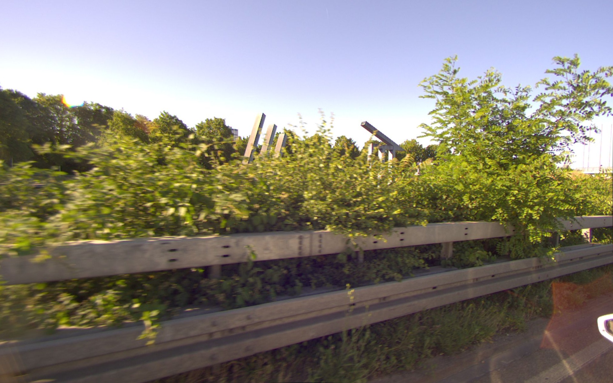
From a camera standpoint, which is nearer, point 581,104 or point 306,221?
point 306,221

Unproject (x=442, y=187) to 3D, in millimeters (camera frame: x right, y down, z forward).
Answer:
(1670, -76, 3916)

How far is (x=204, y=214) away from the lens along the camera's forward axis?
2.28 m

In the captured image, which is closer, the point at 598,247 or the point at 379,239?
the point at 379,239

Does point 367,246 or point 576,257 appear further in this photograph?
point 576,257

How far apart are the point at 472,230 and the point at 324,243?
2083 millimetres

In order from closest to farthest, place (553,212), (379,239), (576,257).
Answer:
1. (379,239)
2. (553,212)
3. (576,257)

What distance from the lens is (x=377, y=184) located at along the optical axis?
305cm

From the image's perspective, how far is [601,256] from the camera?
5104 millimetres

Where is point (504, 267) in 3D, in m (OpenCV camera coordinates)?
(2.22, 0.81, 3.56)

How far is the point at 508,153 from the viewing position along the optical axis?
13.1 feet

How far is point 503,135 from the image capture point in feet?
11.9

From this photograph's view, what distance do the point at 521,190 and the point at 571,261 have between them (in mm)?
1863

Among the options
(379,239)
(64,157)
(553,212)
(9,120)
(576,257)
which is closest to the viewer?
(64,157)

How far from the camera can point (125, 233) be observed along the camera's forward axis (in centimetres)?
196

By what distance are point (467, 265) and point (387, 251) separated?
3.55 ft

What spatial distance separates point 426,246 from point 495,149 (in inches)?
63.2

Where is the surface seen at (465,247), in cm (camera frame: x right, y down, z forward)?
(195, 64, 392)

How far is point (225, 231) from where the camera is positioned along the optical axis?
2265mm

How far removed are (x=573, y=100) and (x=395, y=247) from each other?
97.9 inches

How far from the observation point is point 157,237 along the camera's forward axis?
2.17 m

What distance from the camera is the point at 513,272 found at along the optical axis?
12.2 feet

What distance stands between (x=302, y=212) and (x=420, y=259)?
171cm
